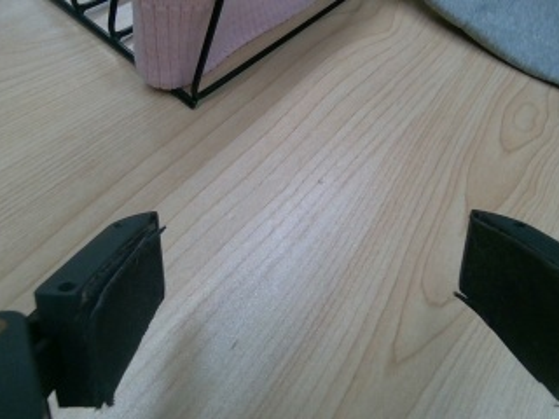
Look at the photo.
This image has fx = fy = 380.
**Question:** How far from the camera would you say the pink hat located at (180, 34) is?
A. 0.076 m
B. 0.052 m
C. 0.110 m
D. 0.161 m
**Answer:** D

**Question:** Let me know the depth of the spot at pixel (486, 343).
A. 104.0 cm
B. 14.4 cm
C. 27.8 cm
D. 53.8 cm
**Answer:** B

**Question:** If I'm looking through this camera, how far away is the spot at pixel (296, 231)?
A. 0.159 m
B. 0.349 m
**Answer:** A

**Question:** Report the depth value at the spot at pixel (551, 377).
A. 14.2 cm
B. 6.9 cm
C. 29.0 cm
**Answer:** B

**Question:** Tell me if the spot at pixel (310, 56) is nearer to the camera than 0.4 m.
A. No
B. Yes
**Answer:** B

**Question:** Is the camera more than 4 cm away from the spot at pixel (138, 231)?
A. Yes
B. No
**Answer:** A

